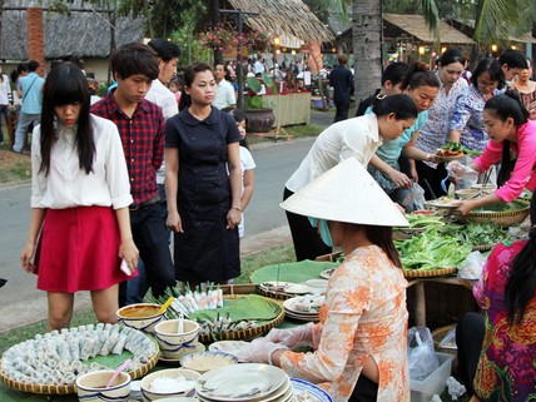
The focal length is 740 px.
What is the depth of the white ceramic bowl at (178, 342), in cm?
300.8
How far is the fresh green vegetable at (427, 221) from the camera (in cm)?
489.1
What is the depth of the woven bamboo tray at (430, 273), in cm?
402.7
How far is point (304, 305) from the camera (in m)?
3.67
